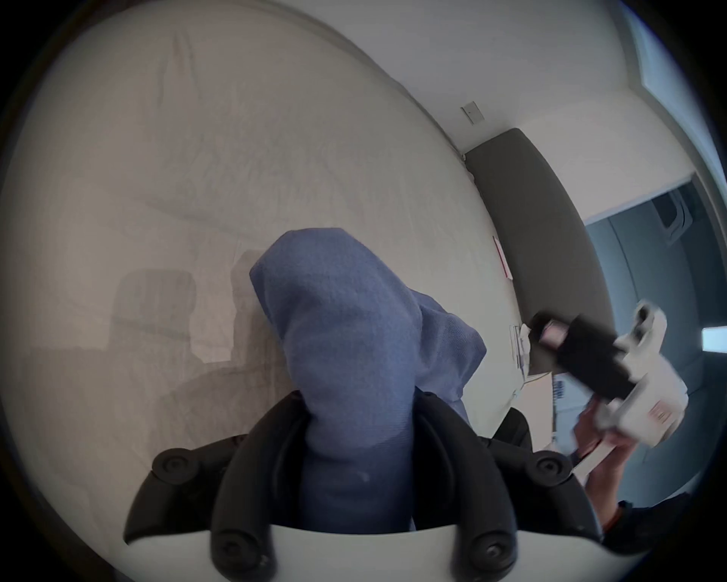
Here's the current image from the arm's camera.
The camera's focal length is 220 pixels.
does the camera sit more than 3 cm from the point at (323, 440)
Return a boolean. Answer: True
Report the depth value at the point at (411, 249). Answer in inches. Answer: 9.9 in.
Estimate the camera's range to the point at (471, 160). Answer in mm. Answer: 1214 mm.
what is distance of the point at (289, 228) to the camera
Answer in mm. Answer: 140 mm.
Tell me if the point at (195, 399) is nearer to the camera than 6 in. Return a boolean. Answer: True
